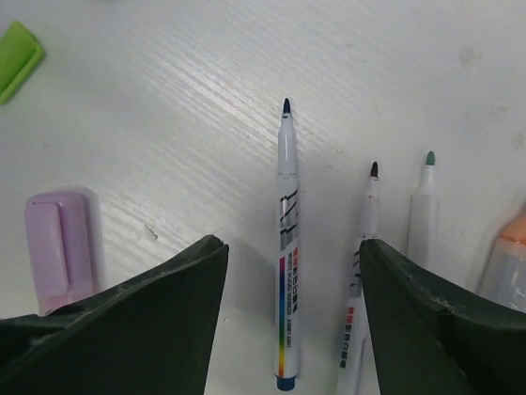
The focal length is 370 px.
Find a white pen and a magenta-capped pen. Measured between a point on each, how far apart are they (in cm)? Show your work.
White pen: at (286, 267), depth ≈ 16.7 cm
Magenta-capped pen: at (54, 215), depth ≈ 15.7 cm
Offset in the image plane ≈ 10.2 cm
Depth offset = 16.7 - 15.7 = 1.0 cm
Straight-line distance = sqrt(offset in the image plane^2 + depth offset^2) = sqrt(10.2^2 + 1.0^2) = 10.2 cm
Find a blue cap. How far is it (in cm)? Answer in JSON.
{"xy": [285, 383], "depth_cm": 17.2}
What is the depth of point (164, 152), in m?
0.171
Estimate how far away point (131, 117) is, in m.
0.170
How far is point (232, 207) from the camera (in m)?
0.173
